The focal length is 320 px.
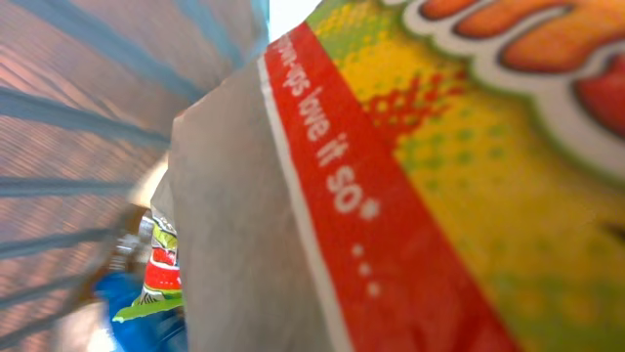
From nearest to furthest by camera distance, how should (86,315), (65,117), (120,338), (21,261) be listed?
(65,117) → (21,261) → (120,338) → (86,315)

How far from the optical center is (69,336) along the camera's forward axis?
21.8 centimetres

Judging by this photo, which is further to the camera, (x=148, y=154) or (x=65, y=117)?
(x=148, y=154)

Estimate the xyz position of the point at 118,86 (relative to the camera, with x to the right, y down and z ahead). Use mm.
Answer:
(-90, -41, 144)

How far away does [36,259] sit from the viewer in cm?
16.6

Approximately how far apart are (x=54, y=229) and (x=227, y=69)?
13.4 cm

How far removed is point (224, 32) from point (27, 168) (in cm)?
11.8

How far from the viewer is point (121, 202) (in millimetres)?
198

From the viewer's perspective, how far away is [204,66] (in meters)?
0.188

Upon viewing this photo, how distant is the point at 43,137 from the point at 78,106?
18 mm

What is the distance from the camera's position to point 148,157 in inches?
7.66

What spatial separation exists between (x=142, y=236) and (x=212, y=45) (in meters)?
0.137

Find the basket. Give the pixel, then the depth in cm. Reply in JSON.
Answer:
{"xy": [116, 292], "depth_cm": 19.4}

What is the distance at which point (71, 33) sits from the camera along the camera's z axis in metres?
0.113

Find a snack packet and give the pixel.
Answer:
(420, 167)

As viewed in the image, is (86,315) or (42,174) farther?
(86,315)

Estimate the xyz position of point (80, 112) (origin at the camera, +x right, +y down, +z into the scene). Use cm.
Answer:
(-10.0, -2.8, 13.5)

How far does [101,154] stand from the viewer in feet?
0.525

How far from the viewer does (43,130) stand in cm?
12.6
